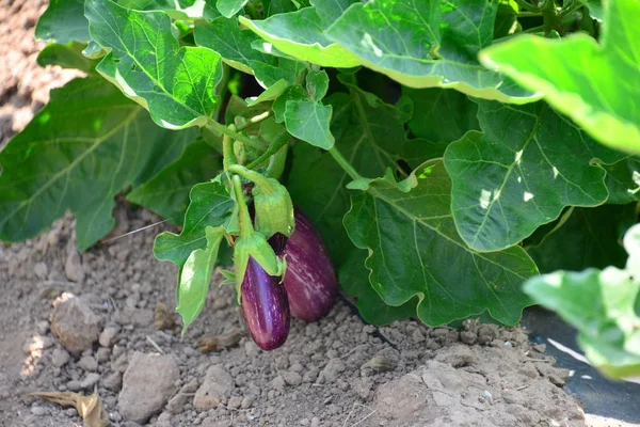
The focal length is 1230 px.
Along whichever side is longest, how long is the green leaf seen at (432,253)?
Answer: 19 cm
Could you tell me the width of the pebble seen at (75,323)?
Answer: 5 cm
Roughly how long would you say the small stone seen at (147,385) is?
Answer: 7 cm
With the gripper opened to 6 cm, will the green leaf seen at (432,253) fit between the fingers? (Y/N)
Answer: N
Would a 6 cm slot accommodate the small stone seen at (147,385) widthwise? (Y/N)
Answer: Y
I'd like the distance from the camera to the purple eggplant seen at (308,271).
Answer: 121 cm
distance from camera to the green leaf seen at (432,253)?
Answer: 117 cm
